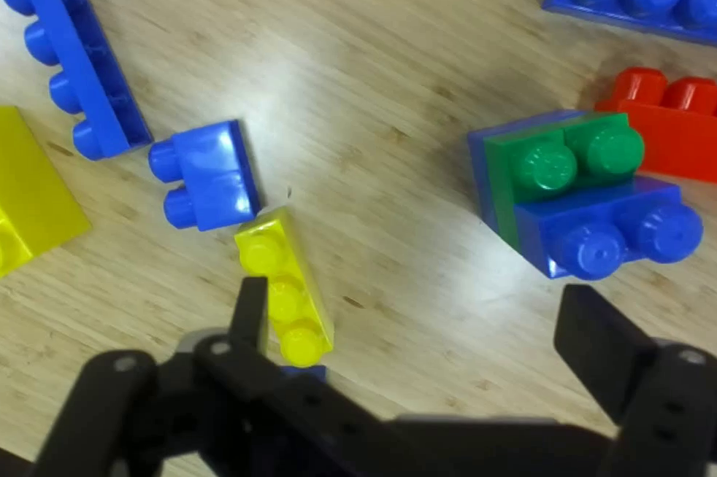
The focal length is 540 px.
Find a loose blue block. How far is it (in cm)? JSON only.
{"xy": [212, 173], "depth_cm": 33.5}
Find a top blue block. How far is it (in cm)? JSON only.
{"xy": [605, 220], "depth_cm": 24.4}
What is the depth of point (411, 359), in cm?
40.0
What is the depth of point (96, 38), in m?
0.337
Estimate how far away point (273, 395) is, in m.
0.091
